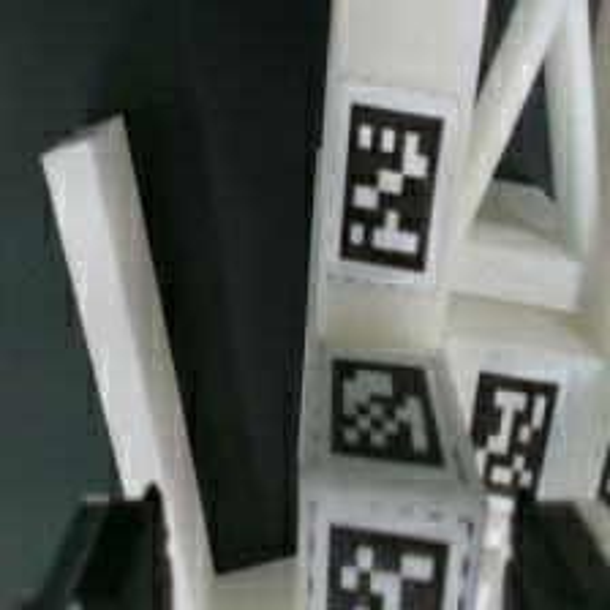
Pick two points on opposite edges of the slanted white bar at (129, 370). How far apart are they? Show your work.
True span ≈ 3.3 cm
Edges: (97, 377), (169, 362)
Span in pixels = √((169 − 97)² + (377 − 362)²) = 74 px
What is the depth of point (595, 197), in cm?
10.8
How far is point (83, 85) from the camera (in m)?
0.188
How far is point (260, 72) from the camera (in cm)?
18.6
